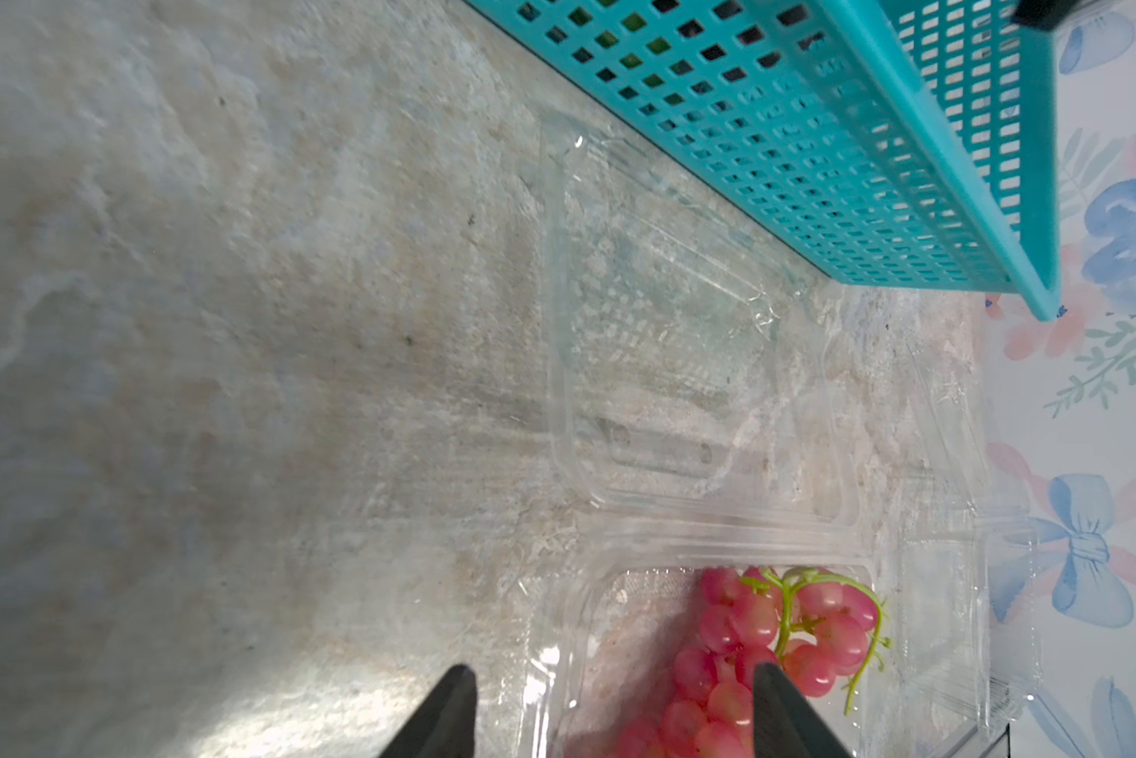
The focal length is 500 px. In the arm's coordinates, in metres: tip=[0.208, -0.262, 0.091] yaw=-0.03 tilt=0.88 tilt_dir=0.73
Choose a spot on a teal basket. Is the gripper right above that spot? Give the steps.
Teal basket: pixel (833, 74)
Going straight down, the gripper lands at: (449, 595)
Error right in the image ≈ 0.071 m
Error up in the image ≈ 0.141 m
Image right, in the arm's axes = (cos(yaw), sin(yaw)) = (cos(-0.03), sin(-0.03)) = (1.000, -0.030)
Image up, in the arm's axes = (-sin(yaw), cos(yaw)) = (0.030, 1.000)
Move = error right × image right + error up × image up = 0.071 × (1.000, -0.030) + 0.141 × (0.030, 1.000) = (0.075, 0.139) m
New position = tip + move = (0.208, -0.262) + (0.075, 0.139) = (0.283, -0.123) m
Distance to move = √(0.075² + 0.139²) = 0.158 m
Lined up (within 0.02 m)? 0.158 ≥ 0.02, so no
